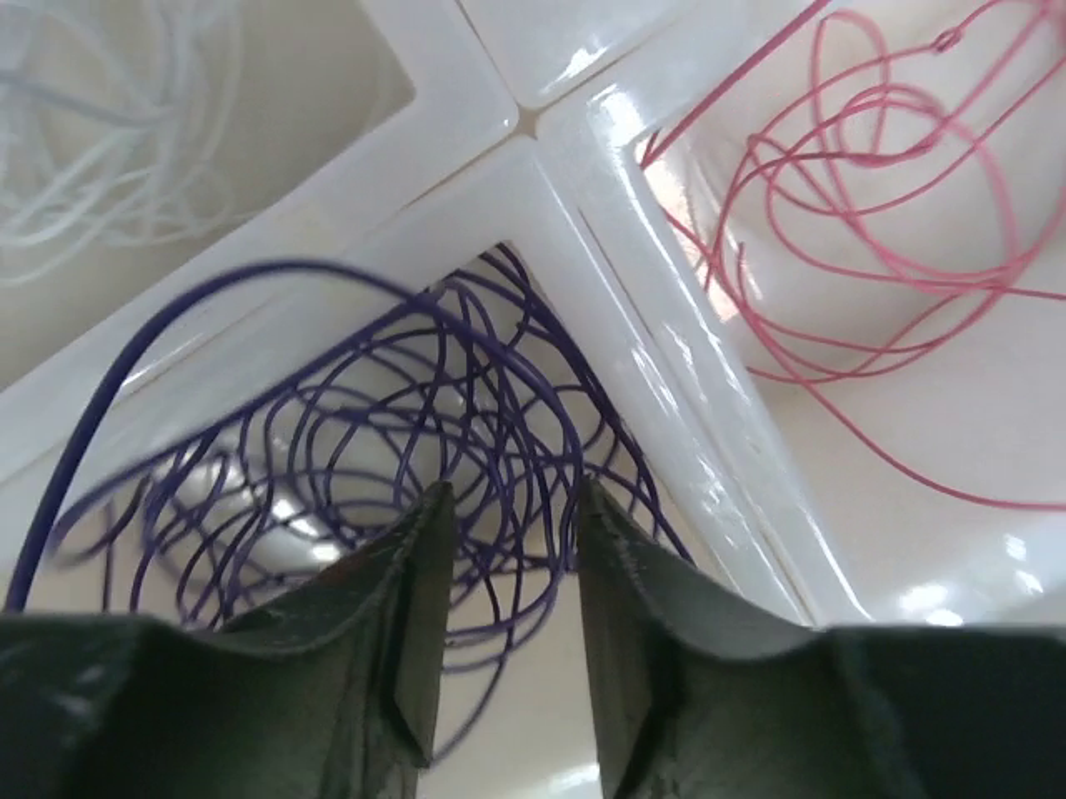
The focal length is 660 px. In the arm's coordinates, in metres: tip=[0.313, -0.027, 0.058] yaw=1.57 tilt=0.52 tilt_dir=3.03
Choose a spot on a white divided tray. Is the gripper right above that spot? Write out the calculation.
White divided tray: pixel (350, 84)
Where the gripper would land: (510, 436)
Offset right in the image: about -0.037 m
Offset up in the image: about 0.088 m
Image right, in the arm's axes = (cos(yaw), sin(yaw)) = (cos(1.57), sin(1.57)) = (0.001, 1.000)
Image up, in the arm's axes = (-sin(yaw), cos(yaw)) = (-1.000, 0.001)
Move = offset right * image right + offset up * image up = -0.037 * (0.001, 1.000) + 0.088 * (-1.000, 0.001) = (-0.088, -0.037) m
New position = tip + move = (0.313, -0.027) + (-0.088, -0.037) = (0.225, -0.064) m
Distance to move = sqrt((-0.088)^2 + (-0.037)^2) = 0.095 m
Lined up (within 0.02 m)? 0.095 >= 0.02, so no
